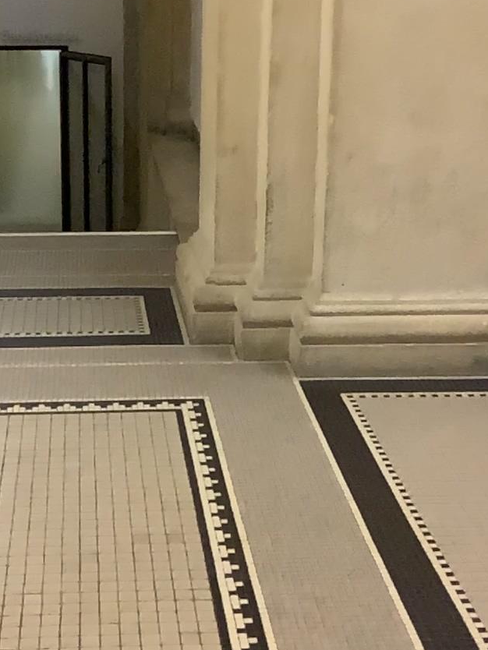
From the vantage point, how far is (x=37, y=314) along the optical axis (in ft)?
15.9

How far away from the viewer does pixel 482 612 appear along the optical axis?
294cm

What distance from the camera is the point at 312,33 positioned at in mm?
4153

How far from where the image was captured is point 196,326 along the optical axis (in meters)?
4.77

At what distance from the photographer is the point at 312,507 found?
134 inches

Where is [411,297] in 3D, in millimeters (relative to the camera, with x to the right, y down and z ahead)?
(581, -98, 4364)

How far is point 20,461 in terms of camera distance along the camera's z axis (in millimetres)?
3643

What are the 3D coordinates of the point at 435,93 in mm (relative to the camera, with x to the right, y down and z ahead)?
(639, -775, 4153)

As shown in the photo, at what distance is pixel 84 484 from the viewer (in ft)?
11.5

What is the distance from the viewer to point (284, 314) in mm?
4427

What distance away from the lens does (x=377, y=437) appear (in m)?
3.86
